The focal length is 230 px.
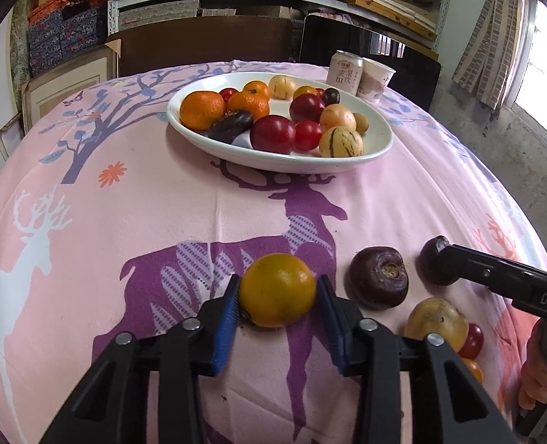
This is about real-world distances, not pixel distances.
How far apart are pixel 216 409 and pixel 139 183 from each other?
0.174 meters

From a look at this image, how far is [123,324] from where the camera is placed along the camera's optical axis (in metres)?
0.101

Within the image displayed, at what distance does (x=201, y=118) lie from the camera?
191mm

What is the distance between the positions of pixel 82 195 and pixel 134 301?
4.82 inches

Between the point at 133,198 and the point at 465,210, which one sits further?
the point at 465,210

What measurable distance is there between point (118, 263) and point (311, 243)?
5.14 inches

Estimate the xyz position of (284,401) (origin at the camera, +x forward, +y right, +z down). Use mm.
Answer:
(89, 5, 89)

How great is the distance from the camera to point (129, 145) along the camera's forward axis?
0.204 metres

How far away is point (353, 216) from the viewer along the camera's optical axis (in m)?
0.175

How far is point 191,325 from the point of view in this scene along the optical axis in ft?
0.252

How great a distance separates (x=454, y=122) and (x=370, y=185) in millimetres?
1548

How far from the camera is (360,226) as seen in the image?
0.555 ft

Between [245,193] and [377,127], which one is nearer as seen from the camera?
[245,193]

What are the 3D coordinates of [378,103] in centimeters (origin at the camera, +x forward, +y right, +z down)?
(40.2, 22.0, -25.2)

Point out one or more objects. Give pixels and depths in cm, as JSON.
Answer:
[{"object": "yellowish-brown fruit", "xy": [437, 320], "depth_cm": 9.1}, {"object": "orange-yellow fruit", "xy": [277, 290], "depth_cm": 10.0}, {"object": "rough stem scar", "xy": [391, 270], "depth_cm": 12.6}, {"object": "white oval plate", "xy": [376, 154], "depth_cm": 17.5}, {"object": "paper cup", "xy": [376, 79], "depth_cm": 35.3}, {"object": "pink deer-print tablecloth", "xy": [132, 210], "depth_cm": 15.2}]

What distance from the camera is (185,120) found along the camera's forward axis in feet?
0.634

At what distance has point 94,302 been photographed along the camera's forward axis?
0.340 ft
